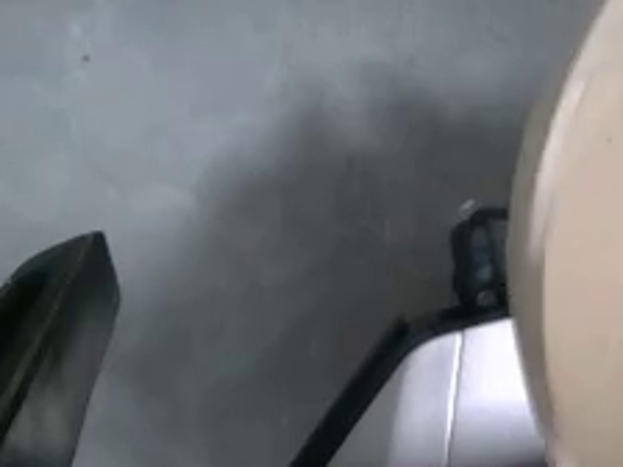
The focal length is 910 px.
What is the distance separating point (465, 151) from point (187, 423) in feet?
1.004

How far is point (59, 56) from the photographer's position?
69.1cm

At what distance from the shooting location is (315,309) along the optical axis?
0.709 m

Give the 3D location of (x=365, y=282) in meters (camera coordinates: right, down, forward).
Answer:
(0.043, 0.038, 0.704)

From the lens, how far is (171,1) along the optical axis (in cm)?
68.2

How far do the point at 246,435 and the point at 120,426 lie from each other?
9.9 cm

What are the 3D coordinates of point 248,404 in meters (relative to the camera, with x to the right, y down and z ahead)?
(-0.049, 0.137, 0.722)

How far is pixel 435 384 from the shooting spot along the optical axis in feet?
1.527

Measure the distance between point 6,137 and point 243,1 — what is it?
20.2 cm

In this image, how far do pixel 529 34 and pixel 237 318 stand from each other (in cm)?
30.8

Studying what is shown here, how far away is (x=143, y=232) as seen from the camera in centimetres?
70.4

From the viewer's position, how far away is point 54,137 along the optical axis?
27.46 inches

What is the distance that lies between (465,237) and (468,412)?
9.7 centimetres

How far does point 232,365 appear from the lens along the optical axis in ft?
2.352

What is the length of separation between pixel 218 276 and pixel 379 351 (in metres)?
0.236

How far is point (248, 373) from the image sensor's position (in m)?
0.718

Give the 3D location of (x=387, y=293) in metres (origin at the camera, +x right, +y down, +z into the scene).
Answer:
(0.061, 0.047, 0.704)

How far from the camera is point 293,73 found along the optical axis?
0.683 metres
